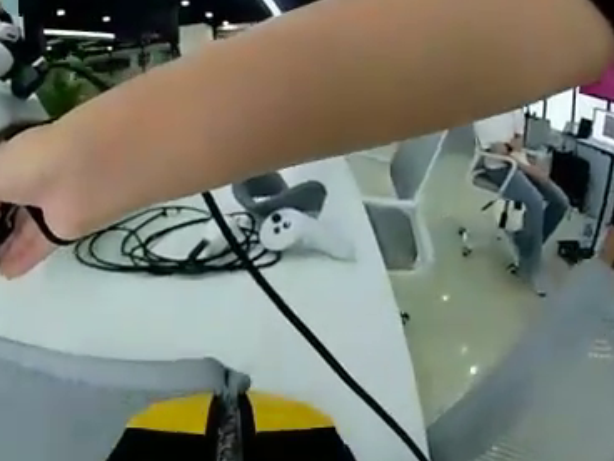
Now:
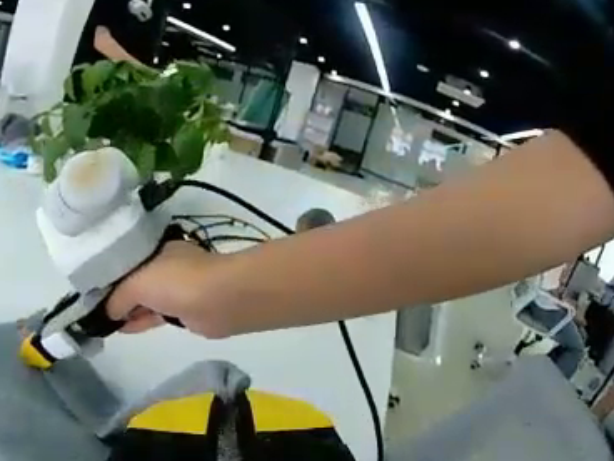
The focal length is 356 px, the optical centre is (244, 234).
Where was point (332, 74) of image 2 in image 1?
[224, 25]
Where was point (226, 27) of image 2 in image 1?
[106, 18]
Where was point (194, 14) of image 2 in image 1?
[70, 17]
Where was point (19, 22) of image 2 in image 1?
out of view
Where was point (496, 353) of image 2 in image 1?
[484, 234]
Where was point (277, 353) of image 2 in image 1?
[262, 355]
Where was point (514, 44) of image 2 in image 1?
out of view
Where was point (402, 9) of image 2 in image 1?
out of view
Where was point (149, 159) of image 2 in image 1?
hidden
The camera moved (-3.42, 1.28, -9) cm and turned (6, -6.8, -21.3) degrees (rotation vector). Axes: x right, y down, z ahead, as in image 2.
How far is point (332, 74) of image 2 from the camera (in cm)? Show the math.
Same point in image 1: (224, 25)
Lens distortion: too large to triangulate
Depth by eye ~ 521.7 cm
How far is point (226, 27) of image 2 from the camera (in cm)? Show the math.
Same point in image 1: (106, 18)
Lens distortion: too large to triangulate
Depth by eye ~ 457.9 cm
